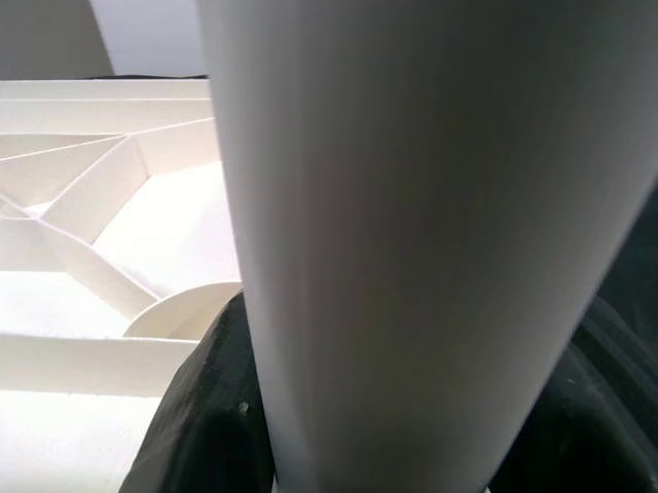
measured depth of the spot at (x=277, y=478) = 66 mm
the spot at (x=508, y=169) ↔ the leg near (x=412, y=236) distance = 12 mm
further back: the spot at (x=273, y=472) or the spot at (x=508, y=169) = The spot at (x=273, y=472)
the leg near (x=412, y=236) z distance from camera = 48 mm
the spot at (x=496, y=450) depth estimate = 61 mm
